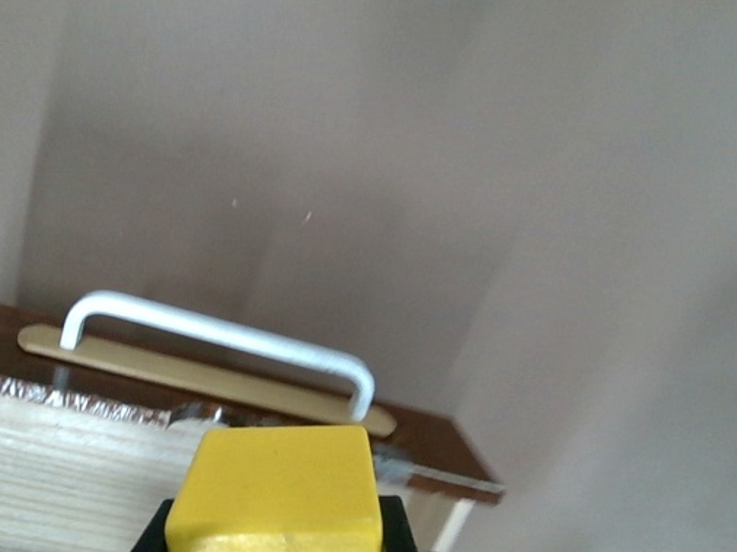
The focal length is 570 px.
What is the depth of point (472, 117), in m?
0.405
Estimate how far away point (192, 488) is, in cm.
13.8
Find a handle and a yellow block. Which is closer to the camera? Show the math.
Handle: pixel (163, 316), depth ≈ 28.2 cm
Yellow block: pixel (274, 526), depth ≈ 12.3 cm
Depths: 12.3 < 28.2
Closer to the camera: yellow block
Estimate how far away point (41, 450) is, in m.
0.331
